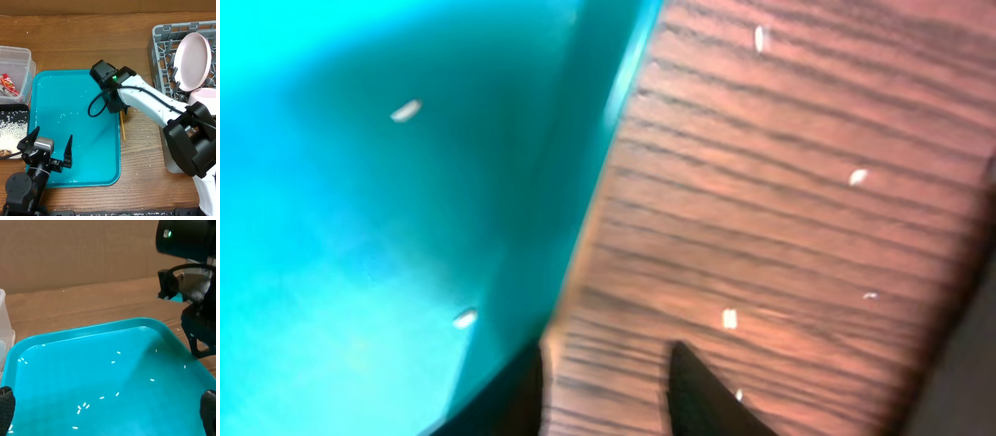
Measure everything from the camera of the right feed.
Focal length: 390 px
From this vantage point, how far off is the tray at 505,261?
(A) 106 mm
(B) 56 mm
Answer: A
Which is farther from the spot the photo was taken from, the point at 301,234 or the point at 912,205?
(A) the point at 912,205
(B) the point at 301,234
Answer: A
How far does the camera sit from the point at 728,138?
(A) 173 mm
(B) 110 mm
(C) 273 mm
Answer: B
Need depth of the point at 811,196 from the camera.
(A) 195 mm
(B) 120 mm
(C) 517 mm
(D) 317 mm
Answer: B
